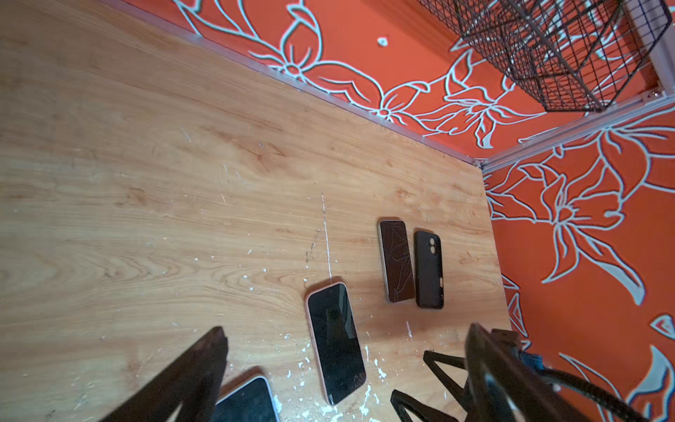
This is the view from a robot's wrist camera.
the bare phone horizontal offset from tool tip (metres; use signs: + is right) ... +0.109
forward gap from fingertips along the tool axis to the bare phone (metres) ... 0.307
